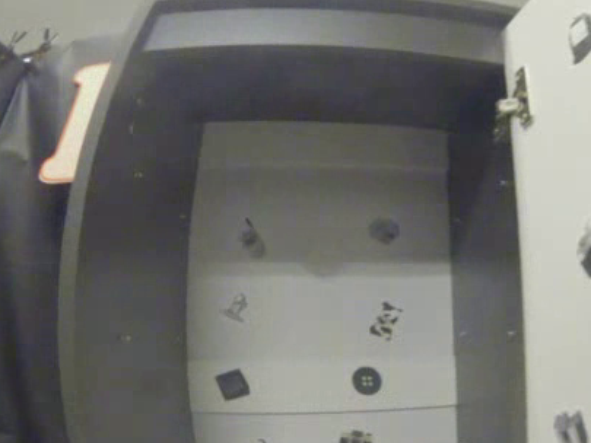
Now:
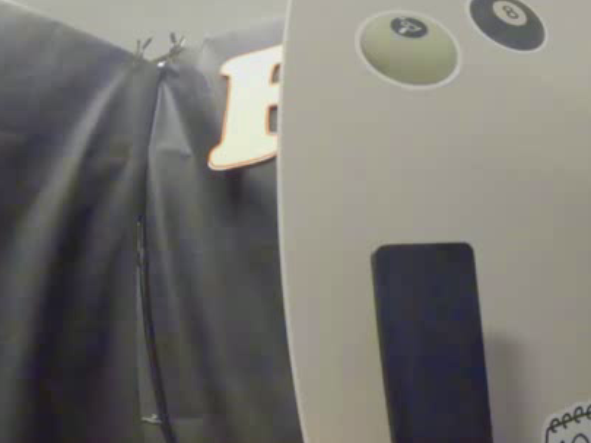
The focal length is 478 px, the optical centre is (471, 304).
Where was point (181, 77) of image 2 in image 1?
[40, 77]
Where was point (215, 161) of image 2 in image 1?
[46, 172]
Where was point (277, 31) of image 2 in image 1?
[136, 41]
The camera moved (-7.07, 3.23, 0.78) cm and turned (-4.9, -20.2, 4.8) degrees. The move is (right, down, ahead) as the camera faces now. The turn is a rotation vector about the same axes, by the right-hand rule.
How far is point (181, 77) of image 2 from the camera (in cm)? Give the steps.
In image 1: (40, 77)
Lens distortion: too large to triangulate
Depth ≈ 82.5 cm
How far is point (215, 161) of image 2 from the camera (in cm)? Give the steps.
In image 1: (46, 172)
Lens distortion: too large to triangulate
Depth ≈ 81.2 cm
